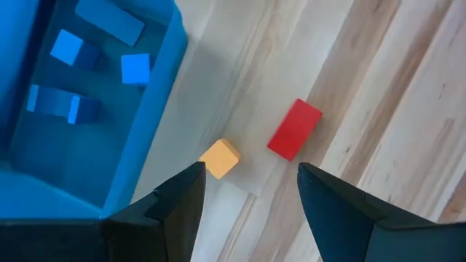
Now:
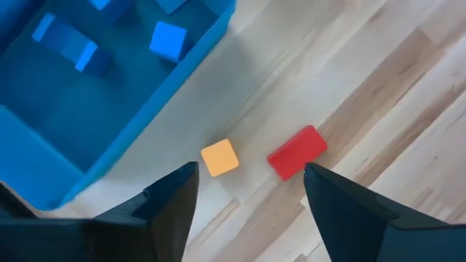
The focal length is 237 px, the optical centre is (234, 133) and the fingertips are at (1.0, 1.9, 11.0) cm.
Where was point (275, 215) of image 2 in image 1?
[295, 196]
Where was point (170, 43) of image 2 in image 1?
[138, 70]
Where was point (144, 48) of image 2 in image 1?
[120, 83]
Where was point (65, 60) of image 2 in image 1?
[59, 118]
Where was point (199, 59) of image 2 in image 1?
[171, 74]
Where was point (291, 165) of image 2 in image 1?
[291, 143]
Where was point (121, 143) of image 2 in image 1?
[125, 173]
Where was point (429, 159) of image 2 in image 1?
[439, 87]
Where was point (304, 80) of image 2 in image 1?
[277, 58]
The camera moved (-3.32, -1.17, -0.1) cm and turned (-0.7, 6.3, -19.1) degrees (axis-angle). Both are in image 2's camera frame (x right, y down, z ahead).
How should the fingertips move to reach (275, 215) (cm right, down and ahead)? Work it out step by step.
In image 1: (295, 196)
Lens distortion: small
Corrected for the turn = (295, 196) rotated by (0.7, -6.3, 19.1) degrees = (245, 204)
Disparity in x = 245 - 275 = -30 px
Pixels from centre = 245 - 234 = 11 px
Depth = (focal length * move right - pixels from centre * move ahead) / disparity = (237 * (-3.32) - 11 * (-0.1)) / (-30) = (-786.84 - (-1.1)) / (-30) = -785.74 / (-30) = 26.2 cm
Right of the camera = (x - centre x) * depth / focal length = (275 - 234) * 26.2 / 237 = 4.5 cm
Down from the camera = (y - centre y) * depth / focal length = (215 - 133) * 26.2 / 237 = 9.1 cm
From the fingertips = (right, down, depth) - fingertips = (4.5, 9.1, 26.2) - (1.0, 1.9, 11.0) = (3.5, 7.2, 15.2) cm
Would the fingertips close on that exact spot? no
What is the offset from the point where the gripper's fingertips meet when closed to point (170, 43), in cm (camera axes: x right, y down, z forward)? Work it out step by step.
In image 1: (138, 70)
Lens distortion: small
Corrected for the turn = (138, 70) rotated by (0.7, -6.3, 19.1) degrees = (135, 30)
Disparity in x = 135 - 170 = -35 px
Pixels from centre = 135 - 234 = -99 px
Depth = (focal length * move right - pixels from centre * move ahead) / disparity = (237 * (-3.32) - (-99) * (-0.1)) / (-35) = (-786.84 - 9.9) / (-35) = -796.74 / (-35) = 22.8 cm
Right of the camera = (x - centre x) * depth / focal length = (170 - 234) * 22.8 / 237 = -6.2 cm
Down from the camera = (y - centre y) * depth / focal length = (43 - 133) * 22.8 / 237 = -8.7 cm
From the fingertips = (right, down, depth) - fingertips = (-6.2, -8.7, 22.8) - (1.0, 1.9, 11.0) = (-7.2, -10.6, 11.8) cm
Would the fingertips close on that exact spot? no
